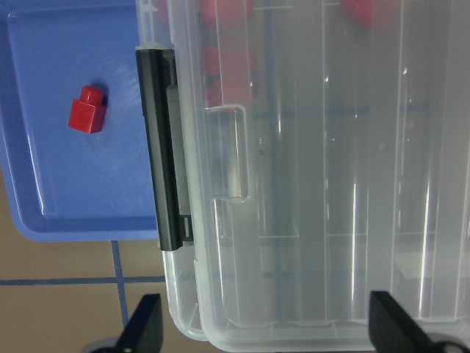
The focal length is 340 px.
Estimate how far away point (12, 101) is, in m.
0.451
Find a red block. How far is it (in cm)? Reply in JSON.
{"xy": [87, 113], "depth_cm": 43.2}
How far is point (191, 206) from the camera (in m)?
0.301
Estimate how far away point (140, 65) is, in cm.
27.6
